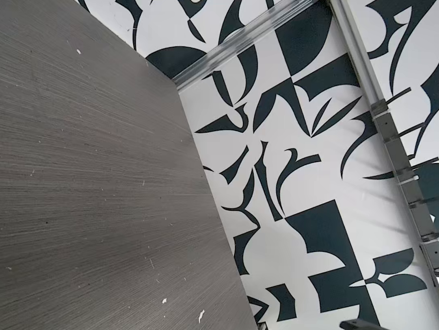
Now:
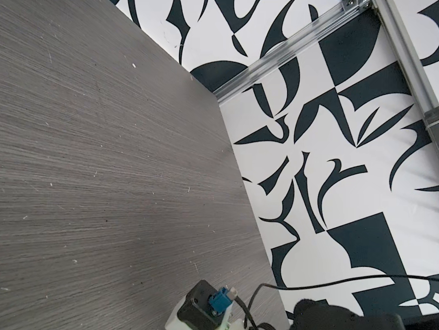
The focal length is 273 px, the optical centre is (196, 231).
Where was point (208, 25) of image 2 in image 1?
[162, 8]
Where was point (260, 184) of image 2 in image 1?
[222, 173]
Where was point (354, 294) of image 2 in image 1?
[310, 277]
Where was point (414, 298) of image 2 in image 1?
[362, 278]
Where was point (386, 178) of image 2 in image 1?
[337, 166]
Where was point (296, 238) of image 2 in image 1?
[256, 226]
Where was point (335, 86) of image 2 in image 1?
[291, 76]
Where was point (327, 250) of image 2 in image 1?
[285, 237]
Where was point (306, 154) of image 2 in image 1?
[264, 143]
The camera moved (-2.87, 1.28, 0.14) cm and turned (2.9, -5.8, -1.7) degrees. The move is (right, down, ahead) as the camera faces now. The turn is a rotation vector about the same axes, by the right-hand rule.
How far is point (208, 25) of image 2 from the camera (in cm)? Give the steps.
Same point in image 1: (162, 8)
Lens distortion: small, but non-square pixels can throw off triangulation
Estimated depth ~ 61.5 cm
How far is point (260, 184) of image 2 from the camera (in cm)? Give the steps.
Same point in image 1: (222, 173)
Lens distortion: small
Corrected for the turn = (222, 173) rotated by (-2.9, 5.8, 1.7) degrees = (251, 188)
Parallax in x = 251 - 260 = -9 px, too small to triangulate
Estimated depth ~ 81.7 cm
